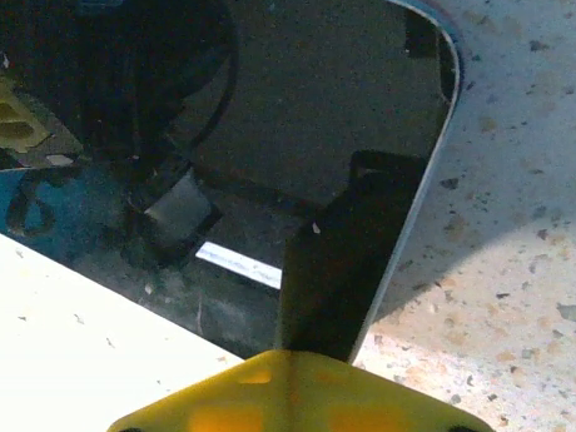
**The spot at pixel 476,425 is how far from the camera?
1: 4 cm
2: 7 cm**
2: 7 cm

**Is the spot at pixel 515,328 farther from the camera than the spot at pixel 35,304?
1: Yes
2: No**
2: No

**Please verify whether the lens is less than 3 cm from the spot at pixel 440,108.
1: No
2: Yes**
1: No

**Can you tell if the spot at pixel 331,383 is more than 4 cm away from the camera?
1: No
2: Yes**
2: Yes

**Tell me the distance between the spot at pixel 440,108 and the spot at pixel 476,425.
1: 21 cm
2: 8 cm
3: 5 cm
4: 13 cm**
3: 5 cm

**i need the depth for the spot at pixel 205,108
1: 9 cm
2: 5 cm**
1: 9 cm

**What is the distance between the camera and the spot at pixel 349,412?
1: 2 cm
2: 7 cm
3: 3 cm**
2: 7 cm

